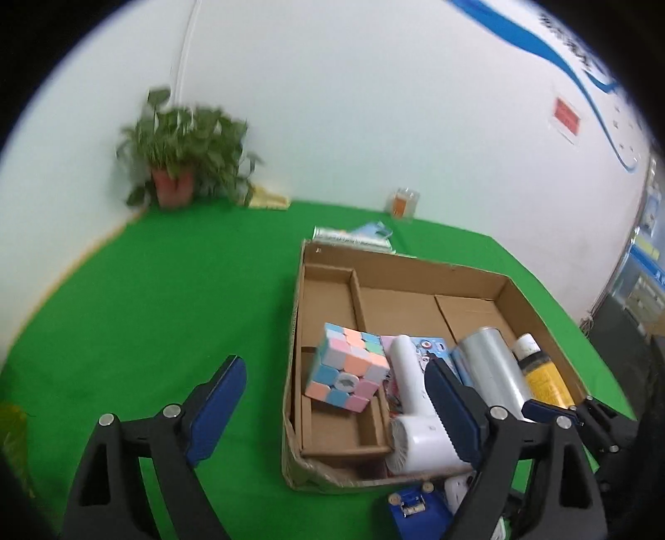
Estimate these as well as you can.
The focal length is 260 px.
What's the depth to the green cloth at (166, 311)? Reply in plain English. If it isn't there, say "none".
Somewhere near 357 mm.
Distance between the surface at (142, 161) and the surface at (398, 201) please
Reply in plain English.
My estimate is 949 mm.
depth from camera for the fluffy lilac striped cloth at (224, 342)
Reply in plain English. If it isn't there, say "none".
none
Depth of the surface at (248, 282) from the viewer? Reply in plain English.
It's about 459 mm away.
camera to the cardboard box at (419, 272) distance pls
Reply in plain English. If it isn't there, say "none".
Maybe 488 mm.
